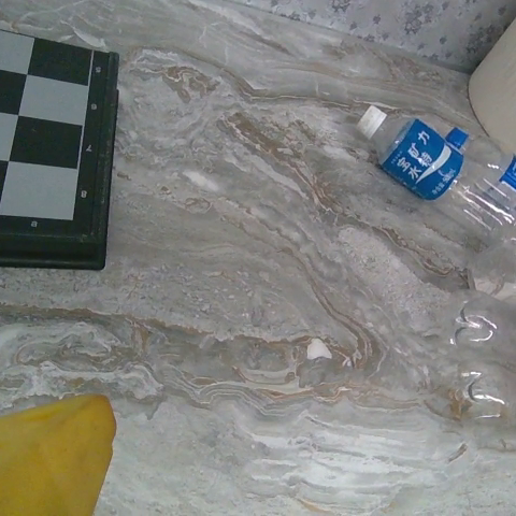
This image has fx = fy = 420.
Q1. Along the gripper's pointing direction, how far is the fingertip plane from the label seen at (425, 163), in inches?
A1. I'd say 14.0 in.

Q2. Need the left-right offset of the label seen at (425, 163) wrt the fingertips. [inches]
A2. 4.1 in right.

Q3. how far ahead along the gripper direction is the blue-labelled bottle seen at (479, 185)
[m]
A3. About 0.400 m along the axis.

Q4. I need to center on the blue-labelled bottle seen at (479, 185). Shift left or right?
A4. Confirmed: right.

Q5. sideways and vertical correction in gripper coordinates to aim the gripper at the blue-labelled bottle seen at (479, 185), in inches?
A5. Shift 7.1 in right and 2.3 in down.

